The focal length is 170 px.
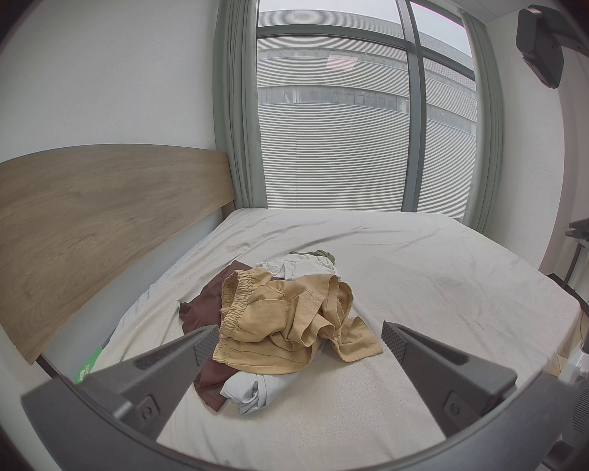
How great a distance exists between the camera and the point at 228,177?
51.11 inches

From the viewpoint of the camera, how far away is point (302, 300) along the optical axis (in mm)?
309

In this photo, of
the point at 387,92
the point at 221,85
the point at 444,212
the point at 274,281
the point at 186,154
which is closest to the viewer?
the point at 274,281

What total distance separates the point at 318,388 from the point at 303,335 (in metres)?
0.12

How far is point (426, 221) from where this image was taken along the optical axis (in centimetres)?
113.2

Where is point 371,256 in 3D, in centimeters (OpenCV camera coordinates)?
(32.4, 8.7, 68.7)

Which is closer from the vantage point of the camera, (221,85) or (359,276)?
(359,276)

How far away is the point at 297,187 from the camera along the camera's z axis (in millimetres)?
1480

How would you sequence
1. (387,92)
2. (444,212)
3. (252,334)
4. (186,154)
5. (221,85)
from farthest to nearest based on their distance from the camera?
(444,212)
(387,92)
(221,85)
(186,154)
(252,334)

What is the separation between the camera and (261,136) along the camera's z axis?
134.5cm

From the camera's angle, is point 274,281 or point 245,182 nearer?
point 274,281

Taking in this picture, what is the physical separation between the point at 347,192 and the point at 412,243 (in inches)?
32.60

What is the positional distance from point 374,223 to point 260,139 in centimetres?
104.5

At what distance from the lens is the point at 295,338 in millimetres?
252

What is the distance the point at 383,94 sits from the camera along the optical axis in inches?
45.82

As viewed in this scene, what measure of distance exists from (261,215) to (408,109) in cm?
163.0

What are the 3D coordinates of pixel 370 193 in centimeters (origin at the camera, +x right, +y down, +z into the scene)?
(68.8, -38.6, 148.7)

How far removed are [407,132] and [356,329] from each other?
68.08 inches

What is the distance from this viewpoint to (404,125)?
1.26m

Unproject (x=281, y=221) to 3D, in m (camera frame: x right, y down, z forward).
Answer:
(-0.081, -0.091, 1.108)

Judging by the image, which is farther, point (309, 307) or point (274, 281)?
point (274, 281)

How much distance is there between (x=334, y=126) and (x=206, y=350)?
161.1 centimetres

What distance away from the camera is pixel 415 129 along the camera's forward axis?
1198mm
